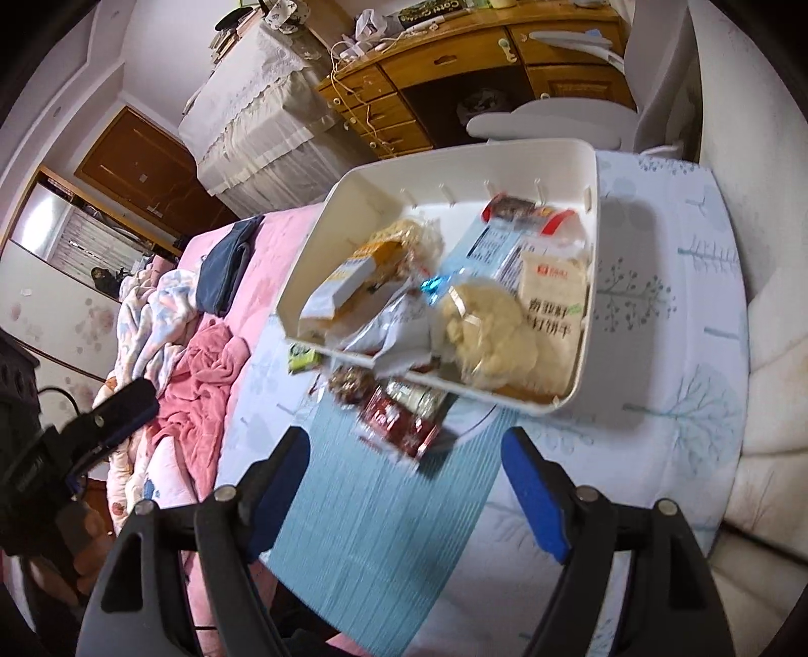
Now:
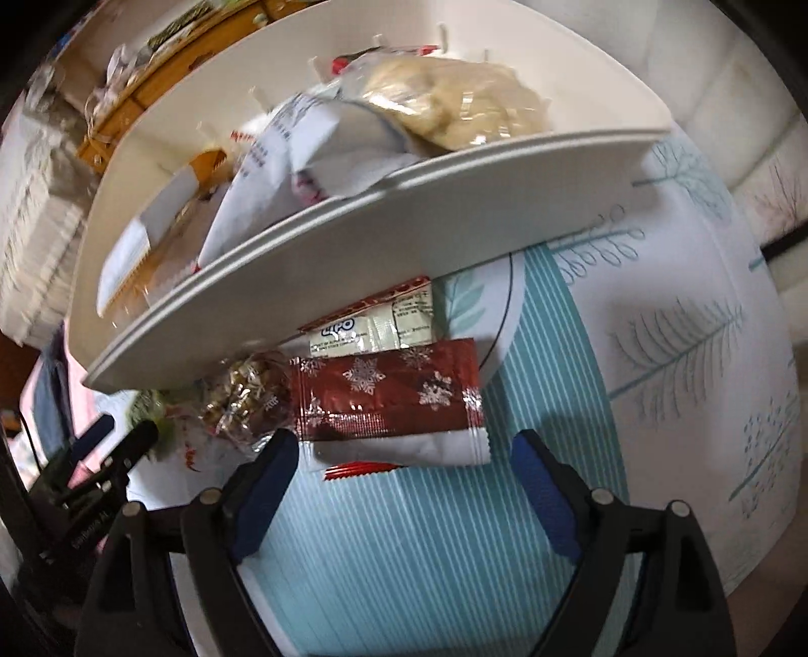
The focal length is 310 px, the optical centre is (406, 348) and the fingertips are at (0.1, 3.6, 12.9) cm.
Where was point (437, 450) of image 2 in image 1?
[397, 457]
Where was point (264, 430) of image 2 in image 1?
[350, 403]
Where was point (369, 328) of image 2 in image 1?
[411, 395]
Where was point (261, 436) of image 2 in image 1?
[347, 404]
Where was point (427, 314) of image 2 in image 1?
[436, 406]
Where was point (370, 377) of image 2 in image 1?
[394, 415]
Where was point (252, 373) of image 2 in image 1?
[358, 379]
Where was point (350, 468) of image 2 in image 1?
[367, 439]
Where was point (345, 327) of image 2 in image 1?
[404, 388]
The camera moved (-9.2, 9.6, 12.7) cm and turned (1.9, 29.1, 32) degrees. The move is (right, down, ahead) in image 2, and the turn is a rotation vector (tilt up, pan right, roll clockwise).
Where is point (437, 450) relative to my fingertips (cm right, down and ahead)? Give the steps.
In image 1: (397, 457)
Lens distortion: small
Corrected for the turn = (397, 457) rotated by (-1.9, -29.1, -32) degrees = (305, 513)
Parallax in x = 305 - 437 = -132 px
Pixels from centre = 305 - 406 = -101 px
Depth = (focal length · move right - pixels from centre · move ahead) / parallax = (310 · (-9.2) - (-101) · 12.7) / (-132) = (-2852 - (-1282.7)) / (-132) = -1569.3 / (-132) = 11.9 cm
Right of the camera ≈ 1.3 cm
Down from the camera ≈ 4.1 cm
Offset = (right, down, depth) - fingertips = (1.3, 4.1, 11.9) - (0.1, 3.6, 12.9) = (1.2, 0.5, -1.0) cm
Between the fingers? yes
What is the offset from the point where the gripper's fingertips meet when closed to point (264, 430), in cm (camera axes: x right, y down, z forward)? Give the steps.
In image 1: (350, 403)
Lens distortion: large, but it has little effect on this depth
Corrected for the turn = (350, 403) rotated by (-1.9, -29.1, -32) degrees = (218, 503)
Parallax in y = 503 - 430 = 73 px
Pixels from centre = 503 - 348 = 155 px
Depth = (focal length · move down - pixels from centre · move ahead) / parallax = (310 · 9.6 - 155 · 12.7) / 73 = (2976 - 1968.5) / 73 = 1007.5 / 73 = 13.8 cm
Right of the camera ≈ -7.0 cm
Down from the camera ≈ 4.1 cm
Offset = (right, down, depth) - fingertips = (-7.0, 4.1, 13.8) - (0.1, 3.6, 12.9) = (-7.1, 0.5, 0.9) cm
Between the fingers? no
